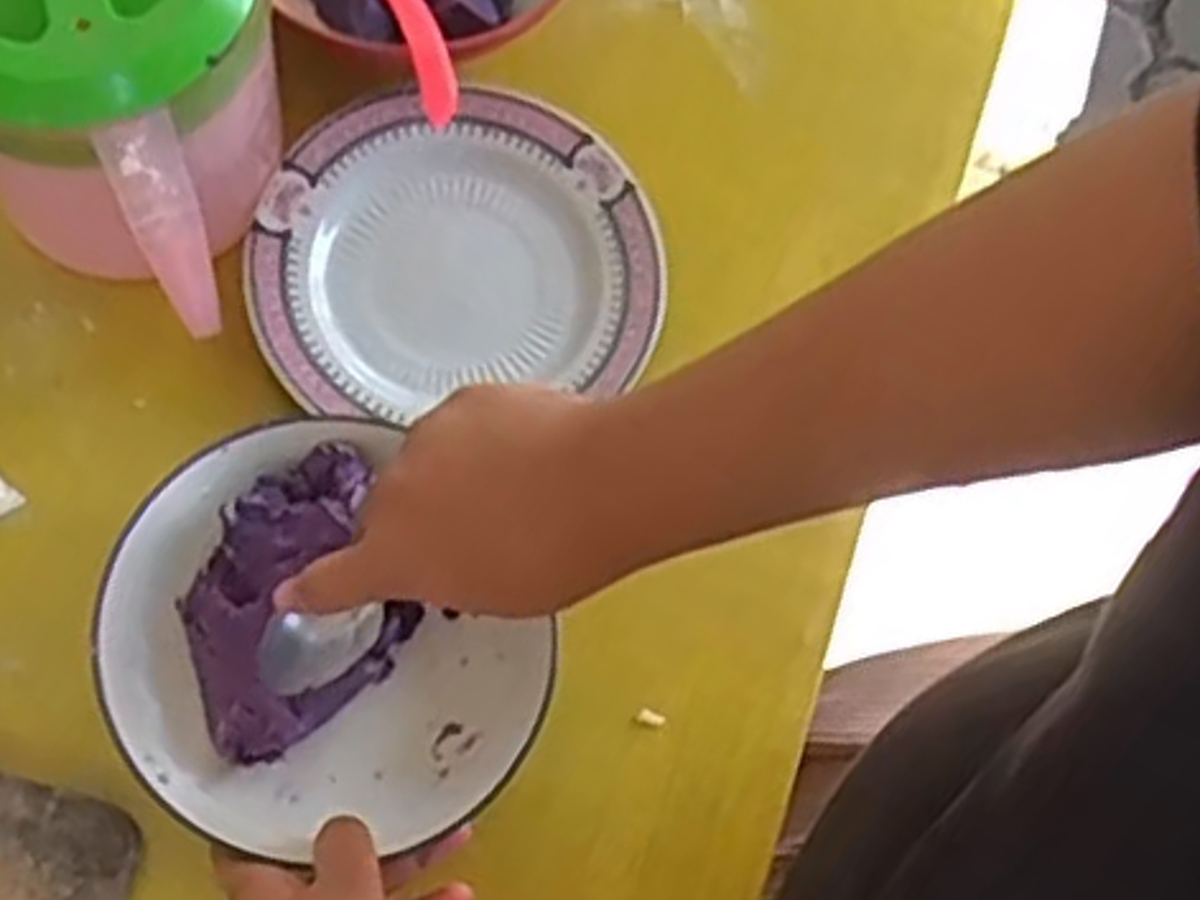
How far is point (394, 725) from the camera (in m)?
0.552
